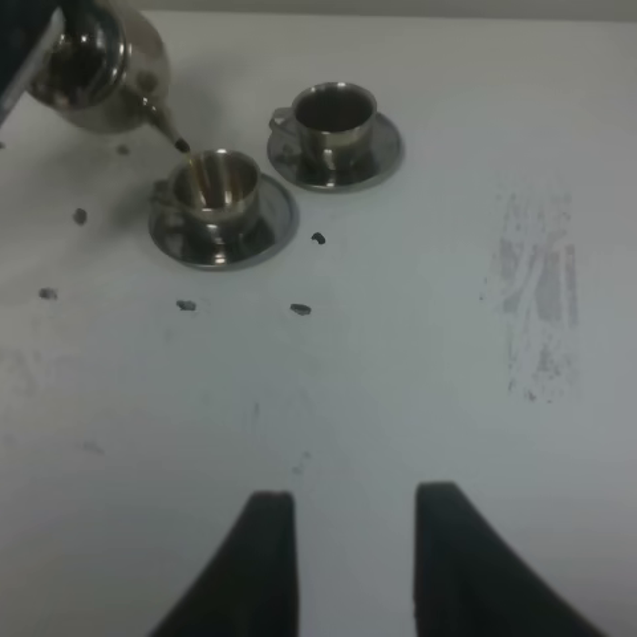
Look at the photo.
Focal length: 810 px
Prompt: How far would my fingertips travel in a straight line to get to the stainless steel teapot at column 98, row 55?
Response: 14.0 inches

